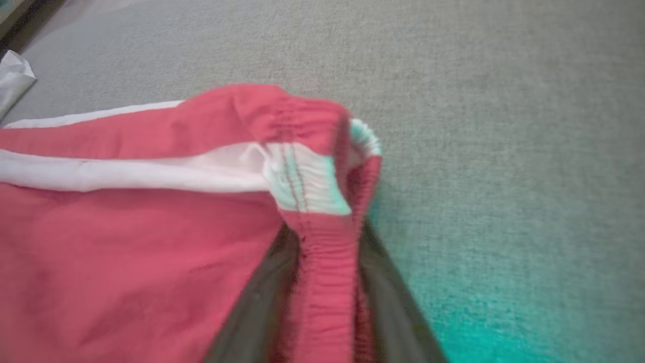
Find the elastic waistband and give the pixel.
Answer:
[322,282]

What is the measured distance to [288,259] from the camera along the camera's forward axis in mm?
86

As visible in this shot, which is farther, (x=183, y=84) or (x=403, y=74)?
(x=183, y=84)

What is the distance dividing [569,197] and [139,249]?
0.588 feet

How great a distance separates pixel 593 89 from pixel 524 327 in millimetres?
98

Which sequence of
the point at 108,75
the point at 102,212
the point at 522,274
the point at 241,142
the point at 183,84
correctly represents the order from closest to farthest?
the point at 522,274 → the point at 241,142 → the point at 102,212 → the point at 183,84 → the point at 108,75

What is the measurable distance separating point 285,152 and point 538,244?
89 mm

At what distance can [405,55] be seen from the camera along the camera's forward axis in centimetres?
12.2

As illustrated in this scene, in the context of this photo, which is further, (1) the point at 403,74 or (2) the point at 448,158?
(1) the point at 403,74

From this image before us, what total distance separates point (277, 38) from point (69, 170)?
14.3 centimetres

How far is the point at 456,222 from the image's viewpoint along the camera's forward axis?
0.089 metres

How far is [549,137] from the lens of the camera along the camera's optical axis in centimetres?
9.1

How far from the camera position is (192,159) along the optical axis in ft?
0.379

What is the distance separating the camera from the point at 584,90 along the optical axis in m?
0.094

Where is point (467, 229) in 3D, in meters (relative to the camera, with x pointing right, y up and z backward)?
(0.051, -0.010, -0.087)

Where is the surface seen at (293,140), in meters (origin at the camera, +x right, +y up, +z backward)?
(-0.009, 0.020, -0.079)

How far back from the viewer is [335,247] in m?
0.090

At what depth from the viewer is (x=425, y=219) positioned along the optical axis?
0.300 ft
